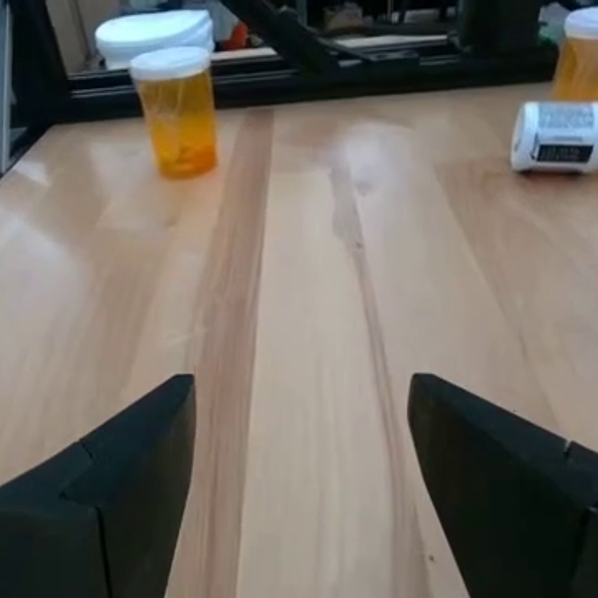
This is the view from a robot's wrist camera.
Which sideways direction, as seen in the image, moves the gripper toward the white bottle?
Right

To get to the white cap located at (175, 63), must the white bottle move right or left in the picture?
Left

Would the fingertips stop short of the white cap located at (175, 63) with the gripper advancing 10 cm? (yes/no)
Yes

